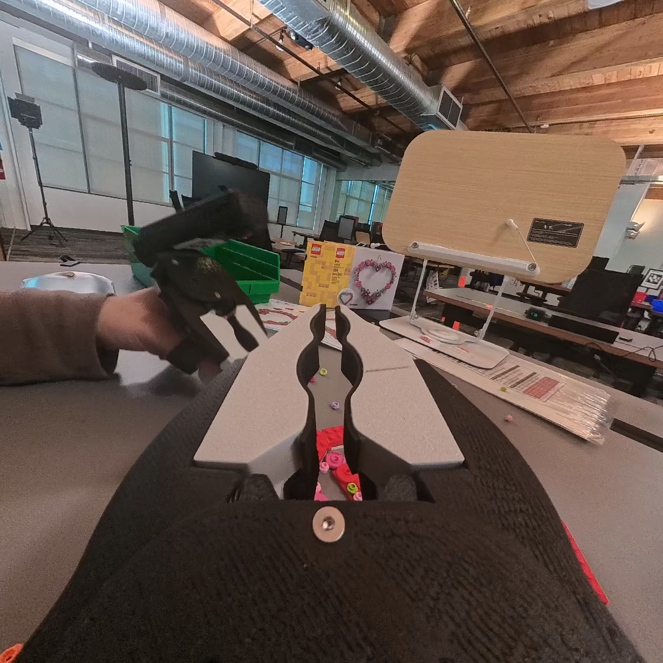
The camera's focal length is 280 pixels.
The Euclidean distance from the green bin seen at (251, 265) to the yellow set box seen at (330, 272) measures 180 mm.
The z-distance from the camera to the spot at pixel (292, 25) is 2500 mm.
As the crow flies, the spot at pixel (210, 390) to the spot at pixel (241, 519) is 43 mm.
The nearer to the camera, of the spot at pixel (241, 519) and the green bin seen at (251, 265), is the spot at pixel (241, 519).
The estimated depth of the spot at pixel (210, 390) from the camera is 84 mm.
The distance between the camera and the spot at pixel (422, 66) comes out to 4172 mm.
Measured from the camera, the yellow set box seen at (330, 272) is 601 mm away.
